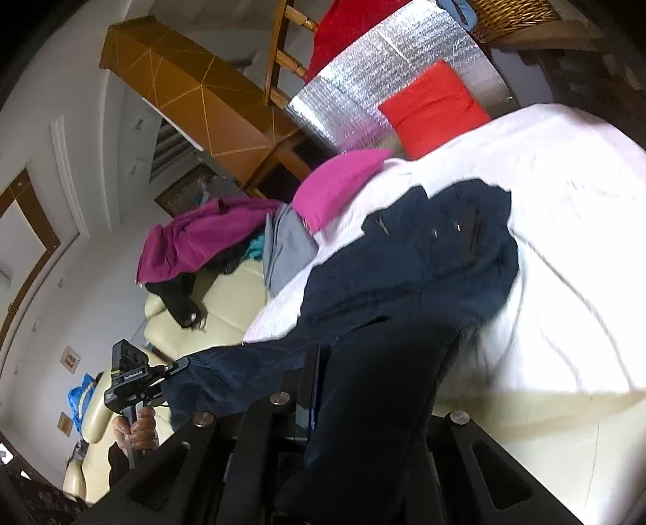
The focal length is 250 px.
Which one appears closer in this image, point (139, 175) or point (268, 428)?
point (268, 428)

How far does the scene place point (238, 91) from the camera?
1068 mm

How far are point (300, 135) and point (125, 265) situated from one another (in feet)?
12.88

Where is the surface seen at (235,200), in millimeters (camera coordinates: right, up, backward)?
(-503, 462, -1238)

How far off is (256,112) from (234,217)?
66.2 centimetres

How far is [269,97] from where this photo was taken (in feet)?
3.75

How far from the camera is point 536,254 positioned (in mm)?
257

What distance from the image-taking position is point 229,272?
1076 mm

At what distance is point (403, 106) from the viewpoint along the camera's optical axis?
859 mm

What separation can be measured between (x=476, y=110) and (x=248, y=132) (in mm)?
1117

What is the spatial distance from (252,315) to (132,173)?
12.990 ft

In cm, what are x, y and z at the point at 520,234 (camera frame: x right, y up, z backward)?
(30.1, 7.8, -29.6)

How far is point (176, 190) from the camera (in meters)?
4.25

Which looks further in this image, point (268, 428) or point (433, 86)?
point (433, 86)

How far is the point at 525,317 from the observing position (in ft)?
0.77

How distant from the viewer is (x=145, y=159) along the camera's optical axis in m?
2.90

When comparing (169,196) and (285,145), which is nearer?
(285,145)
